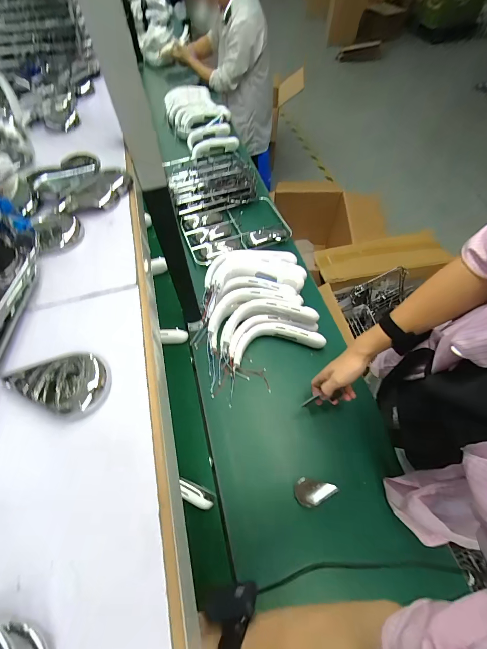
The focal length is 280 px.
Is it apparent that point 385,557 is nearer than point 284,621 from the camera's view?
No

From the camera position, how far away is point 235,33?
4.799 ft

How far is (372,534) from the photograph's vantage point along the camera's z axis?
1.666 feet

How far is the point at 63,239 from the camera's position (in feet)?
0.946

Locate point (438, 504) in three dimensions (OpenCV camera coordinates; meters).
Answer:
(0.293, 0.273, 0.436)

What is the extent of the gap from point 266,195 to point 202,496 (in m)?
0.985

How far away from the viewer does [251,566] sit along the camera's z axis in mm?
471

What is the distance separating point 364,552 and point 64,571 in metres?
0.523

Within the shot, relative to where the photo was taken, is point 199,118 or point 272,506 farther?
point 199,118

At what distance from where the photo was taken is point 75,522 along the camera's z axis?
0.171 meters

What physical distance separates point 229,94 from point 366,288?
1446mm

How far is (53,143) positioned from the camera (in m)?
0.422

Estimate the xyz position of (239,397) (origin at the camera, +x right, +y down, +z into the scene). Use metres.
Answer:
(-0.012, 0.173, 0.660)

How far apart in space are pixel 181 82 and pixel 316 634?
2.437 meters

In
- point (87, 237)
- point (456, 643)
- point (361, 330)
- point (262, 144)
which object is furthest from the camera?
point (262, 144)

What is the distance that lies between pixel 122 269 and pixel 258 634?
1.419 feet

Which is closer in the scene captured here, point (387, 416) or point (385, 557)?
point (385, 557)

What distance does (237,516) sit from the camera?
1.727 feet

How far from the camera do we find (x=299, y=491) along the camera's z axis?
0.548 meters

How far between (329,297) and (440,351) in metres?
0.970

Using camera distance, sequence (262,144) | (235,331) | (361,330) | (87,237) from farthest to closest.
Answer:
1. (262,144)
2. (361,330)
3. (235,331)
4. (87,237)

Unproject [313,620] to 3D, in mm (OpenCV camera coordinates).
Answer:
(74, 318, 300)

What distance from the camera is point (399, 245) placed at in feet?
4.822
